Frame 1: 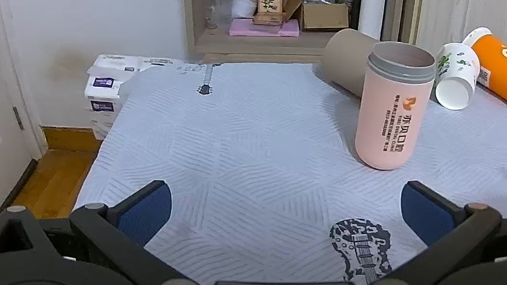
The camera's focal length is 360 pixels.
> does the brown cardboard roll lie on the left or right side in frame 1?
Right
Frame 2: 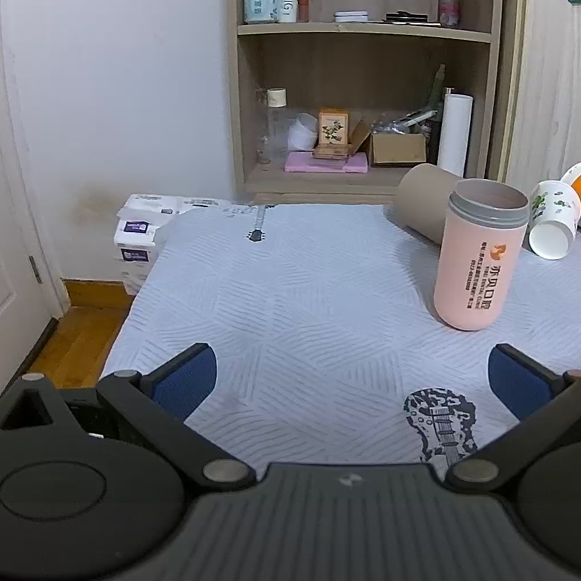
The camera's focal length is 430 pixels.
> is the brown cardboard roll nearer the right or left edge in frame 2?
Right
